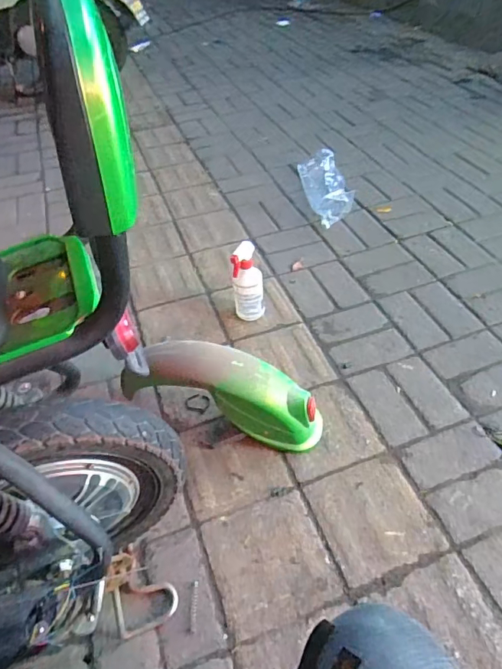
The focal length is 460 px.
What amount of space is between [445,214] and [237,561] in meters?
1.24

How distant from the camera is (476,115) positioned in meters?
2.02

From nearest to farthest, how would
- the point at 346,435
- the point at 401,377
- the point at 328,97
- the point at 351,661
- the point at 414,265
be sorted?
the point at 351,661 → the point at 346,435 → the point at 401,377 → the point at 414,265 → the point at 328,97

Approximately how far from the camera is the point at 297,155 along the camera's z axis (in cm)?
177.3

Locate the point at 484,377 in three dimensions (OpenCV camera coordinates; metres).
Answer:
(0.519, 0.096, 1.023)

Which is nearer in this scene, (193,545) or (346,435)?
(193,545)

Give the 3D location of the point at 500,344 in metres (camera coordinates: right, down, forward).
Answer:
(0.595, 0.023, 1.096)

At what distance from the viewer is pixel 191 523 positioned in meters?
0.82

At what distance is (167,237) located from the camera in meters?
1.46

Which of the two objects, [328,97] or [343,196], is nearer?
[343,196]

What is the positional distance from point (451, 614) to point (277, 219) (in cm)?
114.9

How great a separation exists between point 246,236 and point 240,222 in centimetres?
7.5

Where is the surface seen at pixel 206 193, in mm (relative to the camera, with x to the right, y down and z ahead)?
(-159, -502, 1633)

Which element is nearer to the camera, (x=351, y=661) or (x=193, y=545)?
(x=351, y=661)

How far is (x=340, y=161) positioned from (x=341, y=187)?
25.8 centimetres

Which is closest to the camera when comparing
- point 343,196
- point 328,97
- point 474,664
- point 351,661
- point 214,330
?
point 351,661

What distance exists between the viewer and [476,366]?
104.1 cm

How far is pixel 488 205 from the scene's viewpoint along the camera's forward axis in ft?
4.96

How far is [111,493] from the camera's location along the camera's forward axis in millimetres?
611

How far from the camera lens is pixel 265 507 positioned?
2.755 feet

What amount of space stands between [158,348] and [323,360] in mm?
420

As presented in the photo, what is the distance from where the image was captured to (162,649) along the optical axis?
69.2cm

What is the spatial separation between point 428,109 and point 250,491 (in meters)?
1.99
